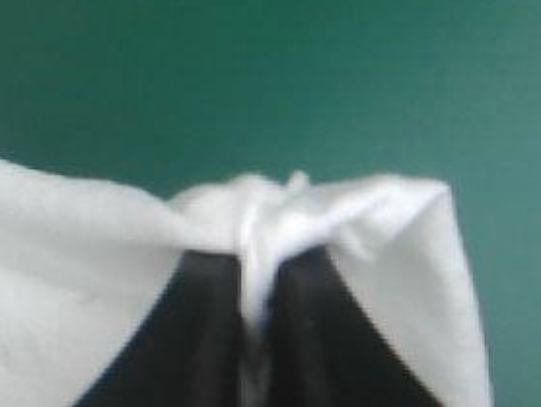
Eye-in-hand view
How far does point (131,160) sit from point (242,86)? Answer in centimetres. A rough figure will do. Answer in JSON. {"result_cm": 4}
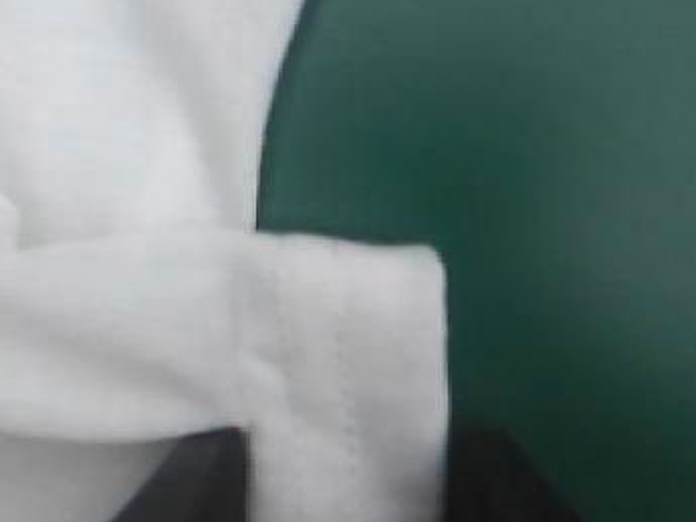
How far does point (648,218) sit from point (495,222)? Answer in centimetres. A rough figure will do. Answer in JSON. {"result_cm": 2}
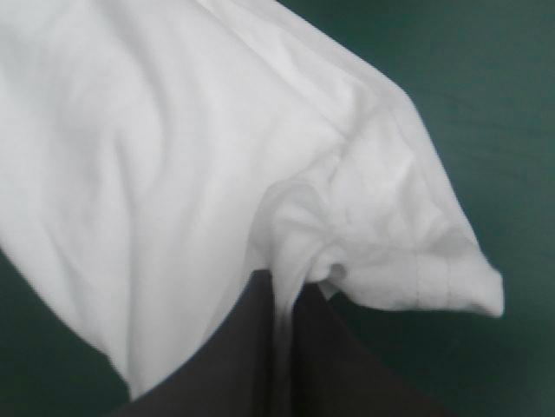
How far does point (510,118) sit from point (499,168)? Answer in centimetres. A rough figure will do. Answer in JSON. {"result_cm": 2}
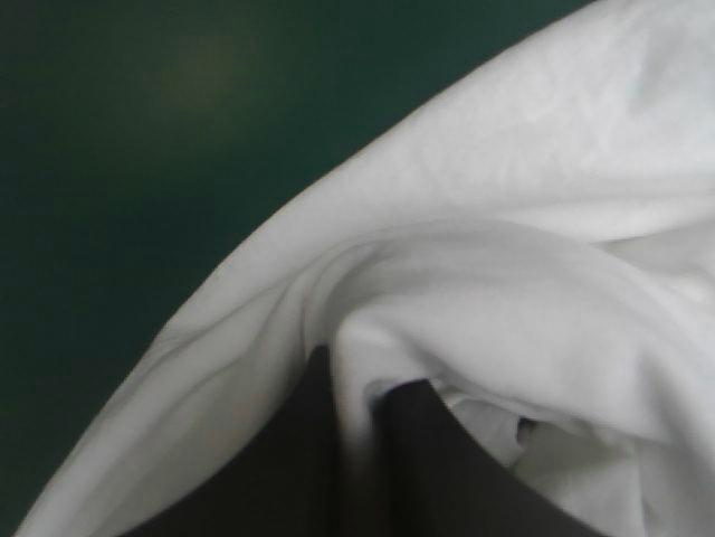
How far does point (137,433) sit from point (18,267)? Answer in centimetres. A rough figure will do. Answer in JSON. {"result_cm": 7}
